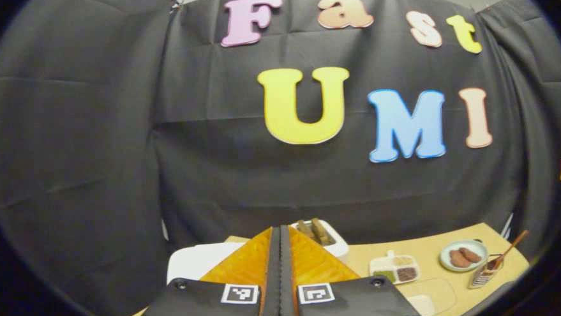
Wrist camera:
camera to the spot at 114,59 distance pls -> ~52.6 cm
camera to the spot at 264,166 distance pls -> ~81.7 cm
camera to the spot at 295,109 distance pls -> ~77.5 cm
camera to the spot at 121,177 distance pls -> ~64.1 cm
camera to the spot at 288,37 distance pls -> ~73.6 cm
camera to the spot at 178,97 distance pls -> ~82.5 cm
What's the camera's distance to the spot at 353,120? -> ~74.5 cm
